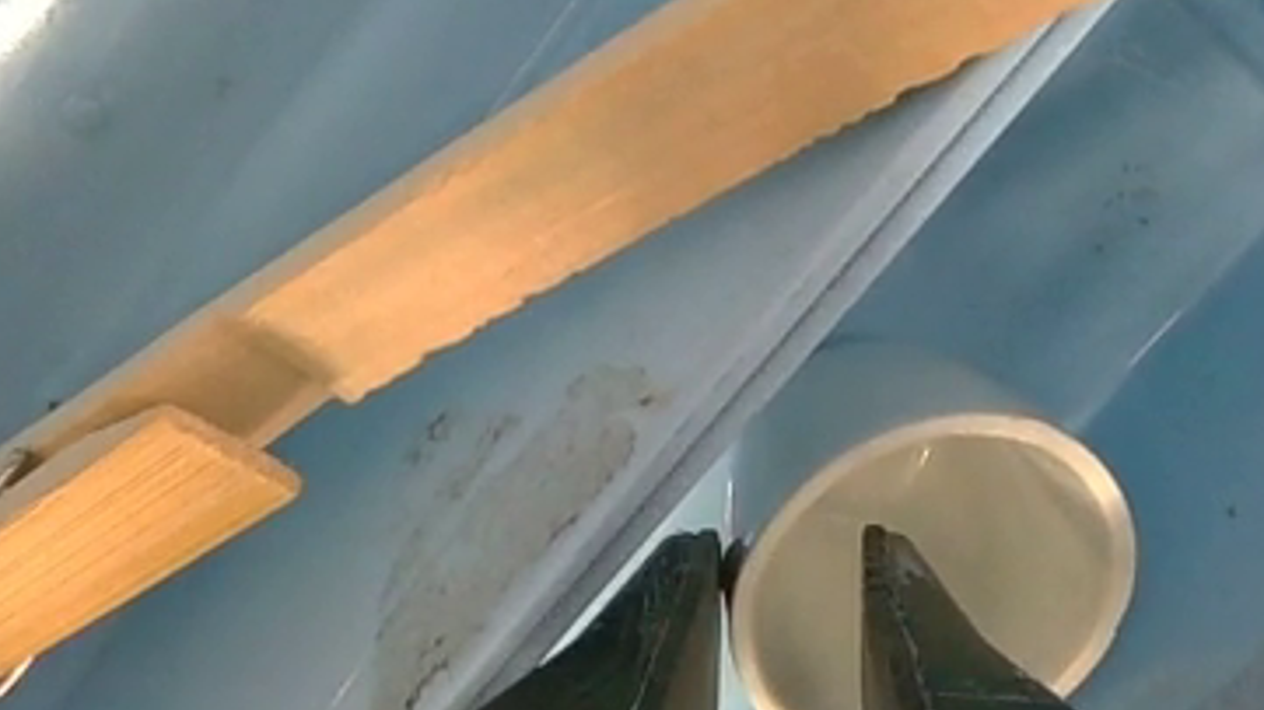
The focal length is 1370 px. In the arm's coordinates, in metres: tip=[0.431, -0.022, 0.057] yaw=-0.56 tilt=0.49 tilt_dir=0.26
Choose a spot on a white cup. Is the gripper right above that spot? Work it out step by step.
White cup: at (884, 431)
Spot straight below the gripper: (782, 566)
Error right in the picture ≈ 0.010 m
Error up in the picture ≈ 0.016 m
Picture right, in the arm's axes = (cos(yaw), sin(yaw)) = (cos(-0.56), sin(-0.56)) = (0.847, -0.531)
Picture up, in the arm's axes = (-sin(yaw), cos(yaw)) = (0.531, 0.847)
Move = error right × picture right + error up × picture up = 0.010 × (0.847, -0.531) + 0.016 × (0.531, 0.847) = (0.017, 0.008) m
Goal = tip + move = (0.431, -0.022) + (0.017, 0.008) = (0.448, -0.014) m
Distance to move = √(0.017² + 0.008²) = 0.019 m
Lined up (within 0.02 m)? 0.019 < 0.02, so yes
